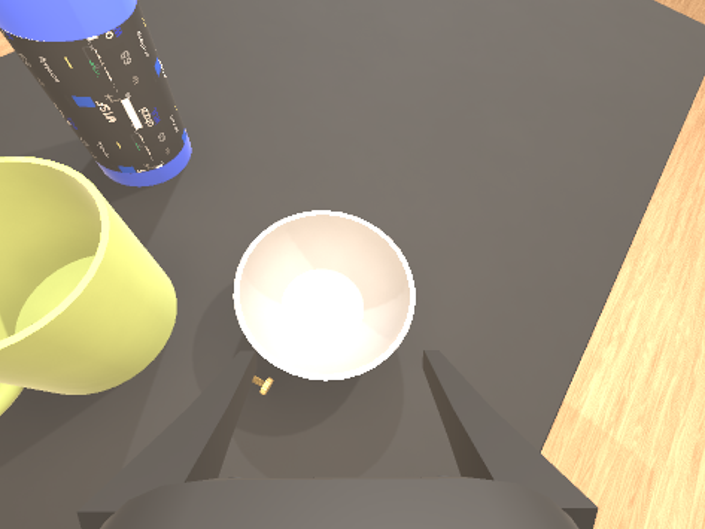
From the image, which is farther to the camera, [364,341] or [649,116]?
[649,116]

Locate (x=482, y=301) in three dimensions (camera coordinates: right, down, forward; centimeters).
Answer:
(9.2, 2.7, 25.4)

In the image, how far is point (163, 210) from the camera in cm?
25.0

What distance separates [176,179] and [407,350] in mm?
210

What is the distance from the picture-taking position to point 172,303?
21.3 cm

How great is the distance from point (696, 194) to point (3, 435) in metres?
2.23

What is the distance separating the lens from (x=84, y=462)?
0.592 feet

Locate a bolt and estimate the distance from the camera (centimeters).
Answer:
[263, 385], 20.0 centimeters

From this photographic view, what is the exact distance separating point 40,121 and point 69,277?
0.15 metres

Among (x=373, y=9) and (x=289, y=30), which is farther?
(x=373, y=9)

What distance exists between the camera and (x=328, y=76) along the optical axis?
1.108 feet

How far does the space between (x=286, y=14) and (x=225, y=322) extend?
33.9cm

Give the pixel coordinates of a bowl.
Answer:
(324, 295)

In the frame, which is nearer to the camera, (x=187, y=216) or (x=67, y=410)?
(x=67, y=410)

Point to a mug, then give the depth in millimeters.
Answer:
(35, 268), 204 millimeters

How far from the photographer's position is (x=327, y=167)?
0.29m

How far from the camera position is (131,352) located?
7.15 inches

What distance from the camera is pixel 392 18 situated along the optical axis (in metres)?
0.40

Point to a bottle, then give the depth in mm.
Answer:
(94, 67), 177 mm

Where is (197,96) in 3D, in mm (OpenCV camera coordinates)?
(-136, -147, 304)

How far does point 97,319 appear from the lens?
0.476 ft
